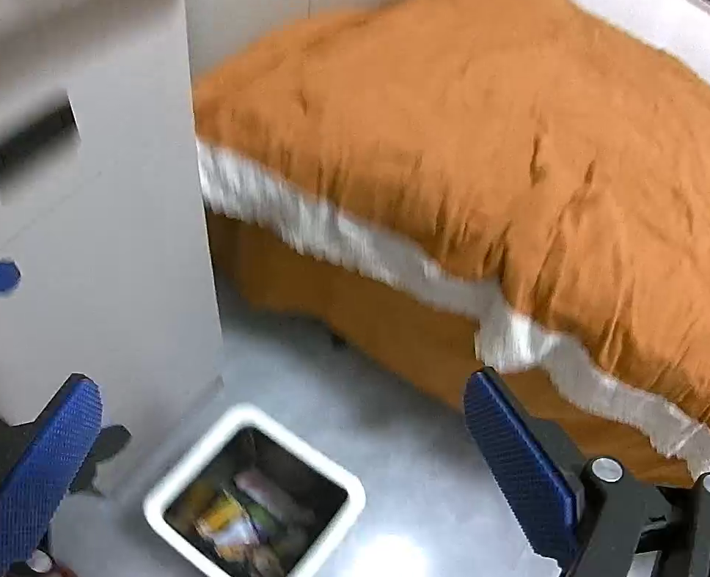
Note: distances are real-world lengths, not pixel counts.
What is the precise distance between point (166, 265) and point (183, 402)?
323 mm

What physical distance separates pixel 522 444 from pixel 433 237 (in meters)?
0.490

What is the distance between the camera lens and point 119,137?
0.320 metres

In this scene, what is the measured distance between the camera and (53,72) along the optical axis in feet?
0.740

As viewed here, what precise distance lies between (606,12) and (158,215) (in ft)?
7.028

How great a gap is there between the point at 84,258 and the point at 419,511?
73.1 cm

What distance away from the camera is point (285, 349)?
3.167 ft

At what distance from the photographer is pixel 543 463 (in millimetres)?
79

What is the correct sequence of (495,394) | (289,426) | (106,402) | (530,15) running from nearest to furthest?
(495,394)
(106,402)
(289,426)
(530,15)

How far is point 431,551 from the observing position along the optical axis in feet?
2.425

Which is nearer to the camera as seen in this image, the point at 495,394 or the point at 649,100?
the point at 495,394

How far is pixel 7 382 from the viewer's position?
0.317 meters

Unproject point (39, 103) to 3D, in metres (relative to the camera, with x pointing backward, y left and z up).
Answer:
(-0.231, 0.209, 0.125)

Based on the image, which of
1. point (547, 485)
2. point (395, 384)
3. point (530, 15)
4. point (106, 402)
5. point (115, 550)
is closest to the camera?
point (547, 485)

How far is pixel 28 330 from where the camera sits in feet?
1.049

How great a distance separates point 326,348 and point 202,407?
295mm

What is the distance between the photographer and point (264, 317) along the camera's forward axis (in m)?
1.006

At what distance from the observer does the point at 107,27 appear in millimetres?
241

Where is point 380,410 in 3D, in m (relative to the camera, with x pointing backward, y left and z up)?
(-0.909, -0.057, -0.250)

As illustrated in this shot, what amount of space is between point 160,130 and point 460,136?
0.433m

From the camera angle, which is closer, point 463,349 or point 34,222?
point 34,222

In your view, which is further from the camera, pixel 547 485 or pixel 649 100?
pixel 649 100

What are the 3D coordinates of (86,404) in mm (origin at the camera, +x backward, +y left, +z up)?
(-93, 63, -30)
